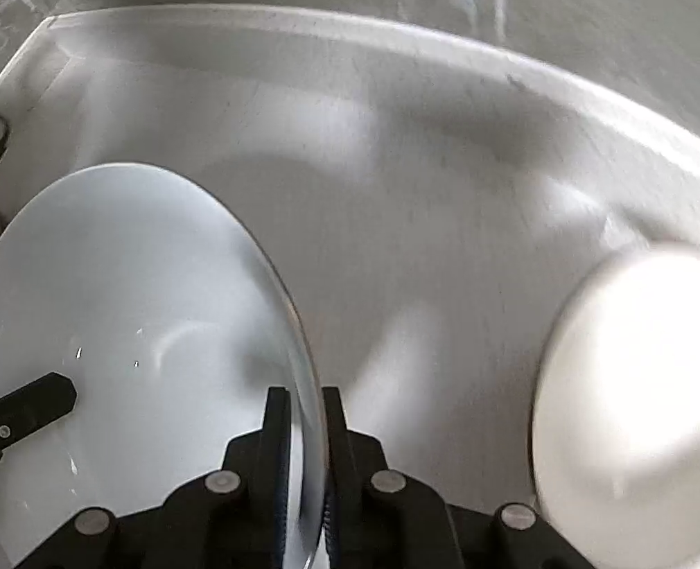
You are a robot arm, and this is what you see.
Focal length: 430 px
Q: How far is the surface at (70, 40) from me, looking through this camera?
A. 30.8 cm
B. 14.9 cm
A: A.
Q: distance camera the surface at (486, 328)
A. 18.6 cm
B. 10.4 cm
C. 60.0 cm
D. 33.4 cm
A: A.
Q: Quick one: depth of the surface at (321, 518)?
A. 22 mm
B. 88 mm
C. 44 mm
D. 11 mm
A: B.
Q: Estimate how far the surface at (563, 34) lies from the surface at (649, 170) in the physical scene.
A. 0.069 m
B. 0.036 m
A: A.
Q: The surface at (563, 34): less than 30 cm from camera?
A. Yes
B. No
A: A.
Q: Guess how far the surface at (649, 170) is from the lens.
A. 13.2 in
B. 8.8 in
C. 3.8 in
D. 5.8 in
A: D.
